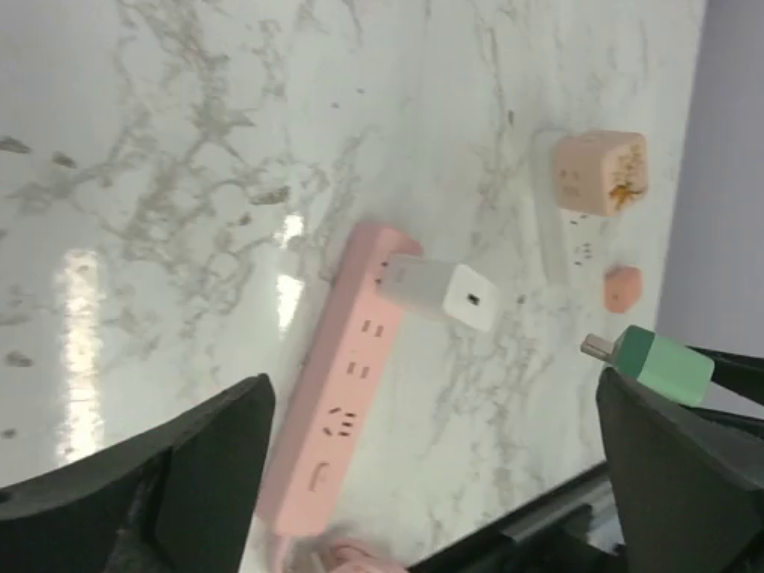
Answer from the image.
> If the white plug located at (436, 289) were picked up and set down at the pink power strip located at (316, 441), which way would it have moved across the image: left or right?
left
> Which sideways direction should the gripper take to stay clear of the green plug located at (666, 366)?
left
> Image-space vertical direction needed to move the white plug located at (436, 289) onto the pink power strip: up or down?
down
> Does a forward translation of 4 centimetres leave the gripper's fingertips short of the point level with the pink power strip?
yes
